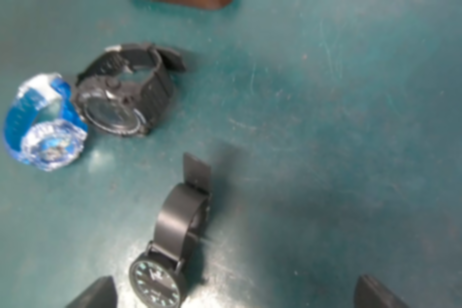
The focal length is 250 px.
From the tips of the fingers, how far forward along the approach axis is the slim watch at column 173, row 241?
The slim watch at column 173, row 241: 1.9 inches.
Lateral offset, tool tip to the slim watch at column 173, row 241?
It comes to 1.4 inches to the left.
